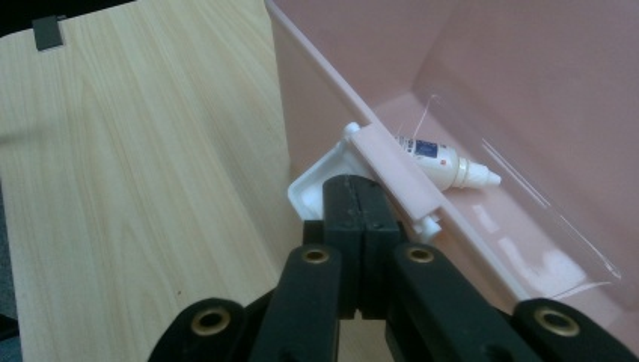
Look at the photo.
1. Estimate how far from the lens the white plastic latch at <332, 172> is. Use centimeters. Roughly is fine. Digits only.
10
2. What's the z-distance of the printed label at <427, 150> from the camera (centimeters)? Roughly is fine. Digits only.
22
3. Depth reading at the spot at pixel <56, 287> (centimeters)? Roughly is fine. Digits only.
20
4. what is distance of the spot at pixel <38, 144> to the camera
Use centimeters. Roughly is fine. Digits only.
25
5. Please tell me the depth of the spot at pixel <74, 328> as seen from the camera. Use centimeters. Roughly is fine. Digits only.
19
6. What depth would a depth sensor at the camera report for the spot at pixel <261, 64> (centimeters)? Roughly is fine. Digits only.
29
7. How much more distant than the spot at pixel <309, 217> is the spot at pixel <571, 47> (centimeters)? Roughly is fine. Digits only.
8
